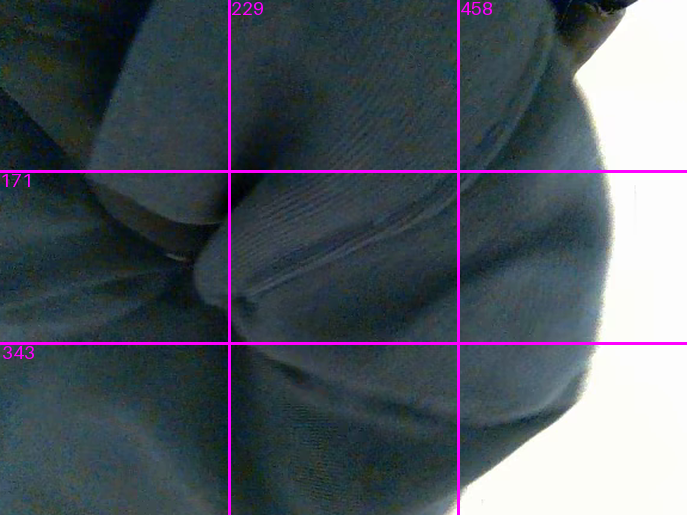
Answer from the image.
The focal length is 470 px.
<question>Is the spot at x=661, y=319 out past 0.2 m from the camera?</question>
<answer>yes</answer>
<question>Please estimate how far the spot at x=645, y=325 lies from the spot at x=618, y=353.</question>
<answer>~0.036 m</answer>
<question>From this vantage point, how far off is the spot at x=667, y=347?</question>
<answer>~0.438 m</answer>
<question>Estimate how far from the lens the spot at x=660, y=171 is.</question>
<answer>~0.466 m</answer>
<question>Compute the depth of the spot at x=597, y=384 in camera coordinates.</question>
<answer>~0.444 m</answer>
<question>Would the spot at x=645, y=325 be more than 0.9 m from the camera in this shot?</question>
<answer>no</answer>
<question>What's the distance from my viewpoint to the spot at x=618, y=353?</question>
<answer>~0.445 m</answer>
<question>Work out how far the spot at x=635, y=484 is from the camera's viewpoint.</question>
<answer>~0.423 m</answer>
